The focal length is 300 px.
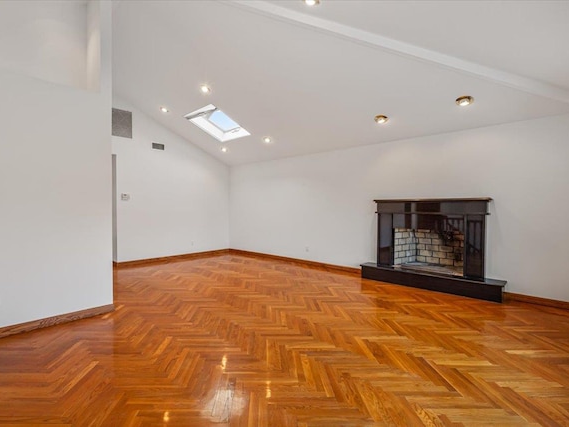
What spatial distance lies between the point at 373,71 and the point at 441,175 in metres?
1.95

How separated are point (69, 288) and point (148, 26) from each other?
3.35 metres

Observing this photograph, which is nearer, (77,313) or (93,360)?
(93,360)

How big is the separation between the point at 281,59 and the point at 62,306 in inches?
146

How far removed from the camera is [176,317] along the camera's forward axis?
3.18 m

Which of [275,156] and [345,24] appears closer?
[345,24]

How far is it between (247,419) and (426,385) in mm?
1205

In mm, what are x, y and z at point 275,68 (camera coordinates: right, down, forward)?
(-124, -1882, 3883)

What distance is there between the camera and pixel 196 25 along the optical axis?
3.56 meters

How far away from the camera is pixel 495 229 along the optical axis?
4.11 meters

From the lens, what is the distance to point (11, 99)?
2.69 meters

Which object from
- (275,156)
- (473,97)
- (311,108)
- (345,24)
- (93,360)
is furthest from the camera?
(275,156)

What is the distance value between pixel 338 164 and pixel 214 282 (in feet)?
10.1

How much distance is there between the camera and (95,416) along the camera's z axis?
1646 mm

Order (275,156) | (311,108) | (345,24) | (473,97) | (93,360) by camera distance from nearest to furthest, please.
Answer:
(93,360) < (345,24) < (473,97) < (311,108) < (275,156)

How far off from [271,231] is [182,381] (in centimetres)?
486

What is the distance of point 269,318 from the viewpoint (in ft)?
10.5

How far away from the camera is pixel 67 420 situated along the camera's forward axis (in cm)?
161

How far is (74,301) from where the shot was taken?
10.1ft

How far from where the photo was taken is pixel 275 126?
5345 mm

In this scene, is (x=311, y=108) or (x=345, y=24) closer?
(x=345, y=24)

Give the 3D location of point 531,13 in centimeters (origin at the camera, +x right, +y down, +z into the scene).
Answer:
(188, -153, 238)

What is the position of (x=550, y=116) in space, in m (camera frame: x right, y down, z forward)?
(3.20, -1.17, 3.76)
